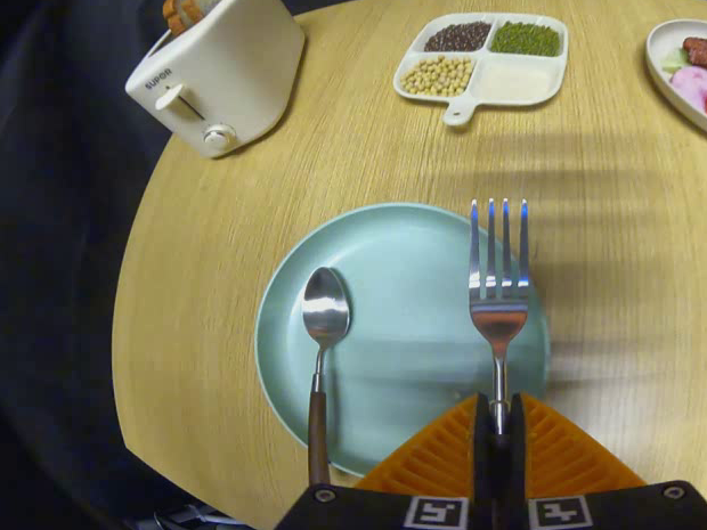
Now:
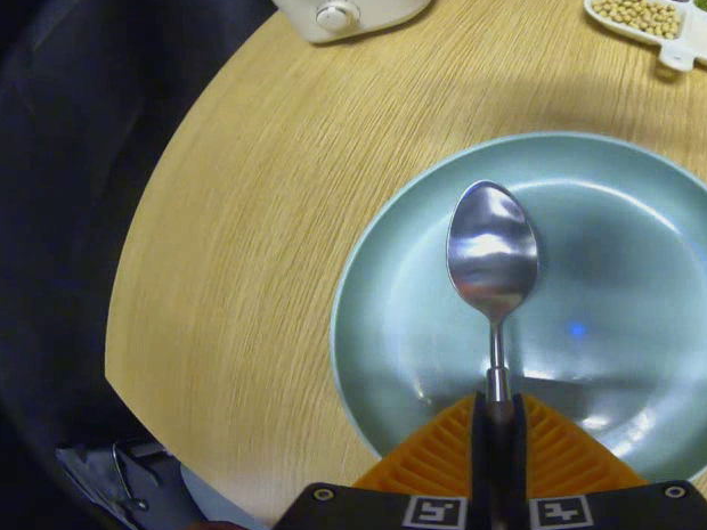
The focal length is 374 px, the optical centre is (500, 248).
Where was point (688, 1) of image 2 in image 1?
[483, 47]
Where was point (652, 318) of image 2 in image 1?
[459, 323]
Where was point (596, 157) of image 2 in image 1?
[392, 218]
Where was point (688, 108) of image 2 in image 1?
[477, 151]
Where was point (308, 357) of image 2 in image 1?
[257, 393]
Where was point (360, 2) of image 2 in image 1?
[232, 123]
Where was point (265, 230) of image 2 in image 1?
[210, 310]
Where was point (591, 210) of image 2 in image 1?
[400, 255]
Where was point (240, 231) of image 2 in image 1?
[194, 314]
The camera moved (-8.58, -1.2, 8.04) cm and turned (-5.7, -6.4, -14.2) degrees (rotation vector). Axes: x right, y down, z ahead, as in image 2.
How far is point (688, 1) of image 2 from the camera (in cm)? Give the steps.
Same point in image 1: (483, 47)
Lens distortion: too large to triangulate
Depth ~ 22.6 cm
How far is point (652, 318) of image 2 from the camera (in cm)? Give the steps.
Same point in image 1: (459, 323)
Lens distortion: too large to triangulate
Depth ~ 17.2 cm
